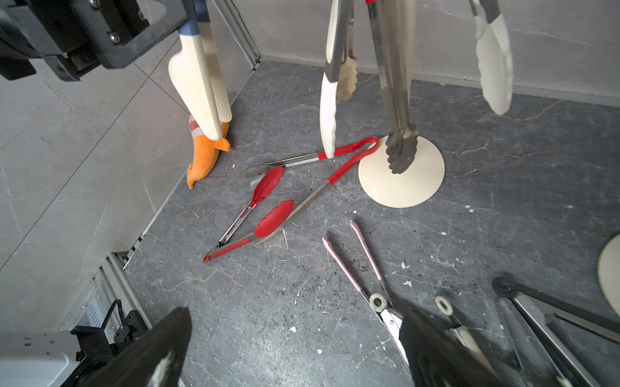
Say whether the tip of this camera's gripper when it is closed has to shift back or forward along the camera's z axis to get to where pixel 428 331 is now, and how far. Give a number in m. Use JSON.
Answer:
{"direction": "back", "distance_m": 0.018}

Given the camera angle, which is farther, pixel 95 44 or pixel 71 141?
pixel 71 141

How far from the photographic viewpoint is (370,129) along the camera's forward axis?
44.6 cm

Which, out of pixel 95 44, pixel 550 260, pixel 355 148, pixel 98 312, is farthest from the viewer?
pixel 98 312

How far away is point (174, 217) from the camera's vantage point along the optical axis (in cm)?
57.6

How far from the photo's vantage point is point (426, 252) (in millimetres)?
332

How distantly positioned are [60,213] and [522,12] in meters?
0.948

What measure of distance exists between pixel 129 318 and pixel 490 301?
0.685 meters

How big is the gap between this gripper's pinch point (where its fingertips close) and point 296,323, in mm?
311

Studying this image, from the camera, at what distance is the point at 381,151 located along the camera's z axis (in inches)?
16.27

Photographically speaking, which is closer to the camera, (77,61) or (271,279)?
(77,61)

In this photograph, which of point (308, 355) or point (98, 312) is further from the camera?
point (98, 312)

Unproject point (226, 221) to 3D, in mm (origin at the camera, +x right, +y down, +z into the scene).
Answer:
(-168, 59, 504)

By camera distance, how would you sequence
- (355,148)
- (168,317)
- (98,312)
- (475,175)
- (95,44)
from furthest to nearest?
(98,312) > (355,148) > (475,175) > (95,44) > (168,317)

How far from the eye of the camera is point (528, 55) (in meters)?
0.337

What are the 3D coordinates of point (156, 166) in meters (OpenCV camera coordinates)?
(-0.416, -0.075, 0.634)

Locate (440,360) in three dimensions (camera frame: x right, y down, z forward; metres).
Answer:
(0.046, 0.050, 0.070)

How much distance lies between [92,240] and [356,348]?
27.56 inches

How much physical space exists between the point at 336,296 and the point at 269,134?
383 mm

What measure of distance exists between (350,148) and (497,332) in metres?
0.325

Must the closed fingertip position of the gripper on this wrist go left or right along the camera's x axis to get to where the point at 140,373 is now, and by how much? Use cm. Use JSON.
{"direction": "left", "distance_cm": 4.9}

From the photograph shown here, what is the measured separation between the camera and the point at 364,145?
427 mm

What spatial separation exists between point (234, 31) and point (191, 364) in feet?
2.533

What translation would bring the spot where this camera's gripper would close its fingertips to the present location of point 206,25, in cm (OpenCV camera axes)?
(-7.3, -17.4, 7.6)

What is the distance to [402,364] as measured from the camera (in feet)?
0.969

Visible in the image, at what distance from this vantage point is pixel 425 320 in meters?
0.081

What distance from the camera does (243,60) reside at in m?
0.700
